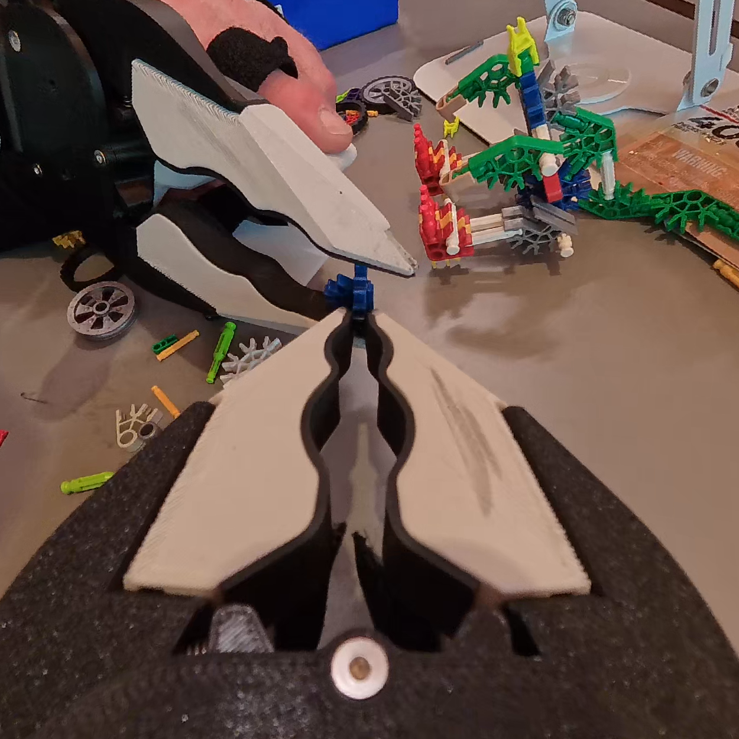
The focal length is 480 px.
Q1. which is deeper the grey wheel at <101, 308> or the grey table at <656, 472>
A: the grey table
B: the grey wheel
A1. B

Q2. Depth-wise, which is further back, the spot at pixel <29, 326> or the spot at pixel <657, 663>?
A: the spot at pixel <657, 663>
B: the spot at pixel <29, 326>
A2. B

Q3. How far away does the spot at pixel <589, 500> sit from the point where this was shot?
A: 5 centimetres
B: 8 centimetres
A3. B

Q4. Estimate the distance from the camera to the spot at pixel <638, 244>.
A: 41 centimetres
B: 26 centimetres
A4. B

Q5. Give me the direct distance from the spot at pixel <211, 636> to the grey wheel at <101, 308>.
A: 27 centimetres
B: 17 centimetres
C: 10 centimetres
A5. A

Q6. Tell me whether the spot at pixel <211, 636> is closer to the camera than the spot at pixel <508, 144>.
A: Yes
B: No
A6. A

